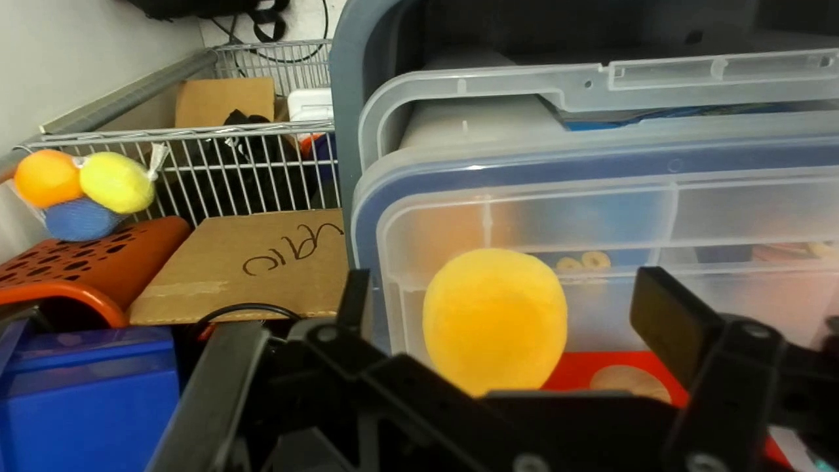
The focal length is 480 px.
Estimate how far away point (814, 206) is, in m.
0.22
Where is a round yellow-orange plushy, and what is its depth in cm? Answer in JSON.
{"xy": [48, 184], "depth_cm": 59.7}
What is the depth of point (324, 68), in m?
1.24
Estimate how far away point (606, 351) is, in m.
0.28
